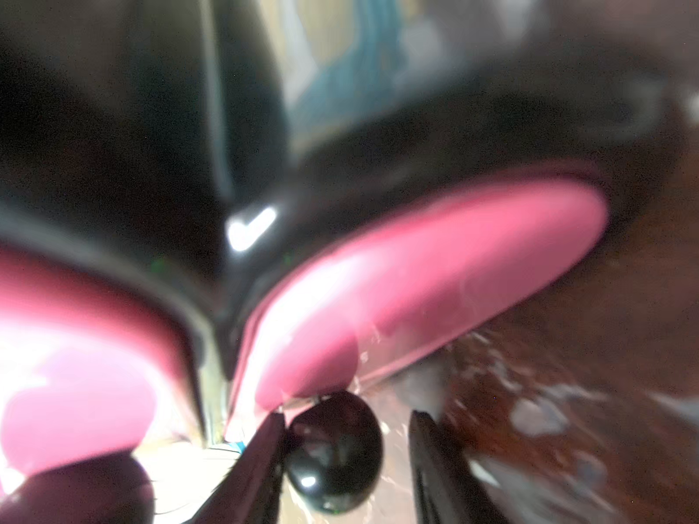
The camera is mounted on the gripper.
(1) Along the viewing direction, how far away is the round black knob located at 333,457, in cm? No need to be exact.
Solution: 8
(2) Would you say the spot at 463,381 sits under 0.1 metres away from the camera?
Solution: Yes
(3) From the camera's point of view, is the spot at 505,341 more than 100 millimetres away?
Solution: No
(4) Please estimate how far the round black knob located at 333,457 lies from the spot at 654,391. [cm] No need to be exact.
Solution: 7
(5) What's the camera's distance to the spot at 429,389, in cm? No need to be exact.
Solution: 10
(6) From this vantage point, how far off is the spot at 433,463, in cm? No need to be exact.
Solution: 7
